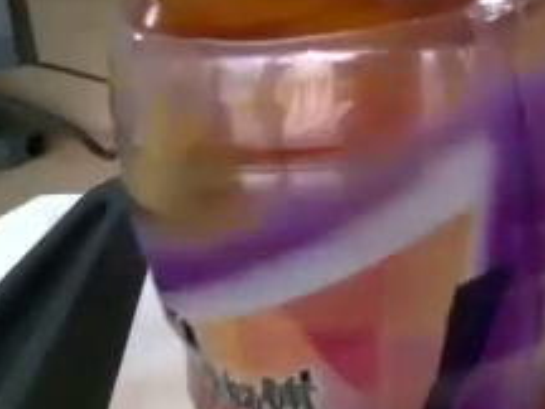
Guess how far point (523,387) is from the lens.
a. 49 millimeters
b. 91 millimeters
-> b
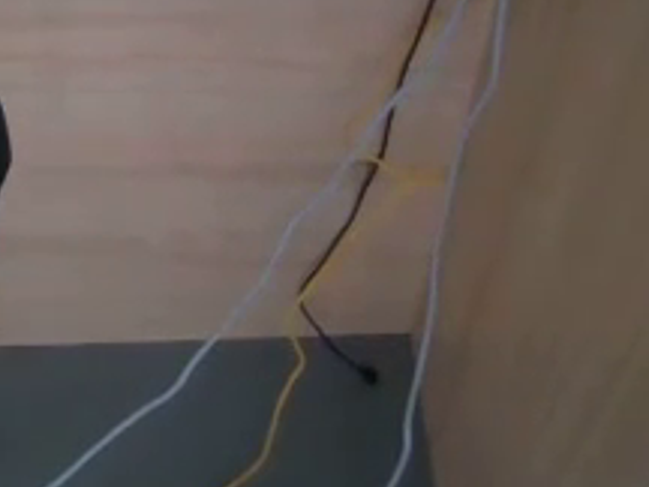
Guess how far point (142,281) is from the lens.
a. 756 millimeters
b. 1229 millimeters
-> b
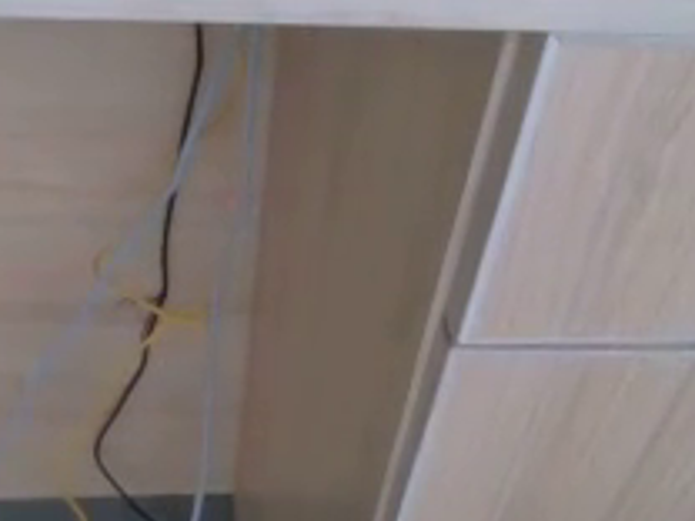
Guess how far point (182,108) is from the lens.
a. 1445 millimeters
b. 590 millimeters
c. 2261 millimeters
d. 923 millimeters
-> d
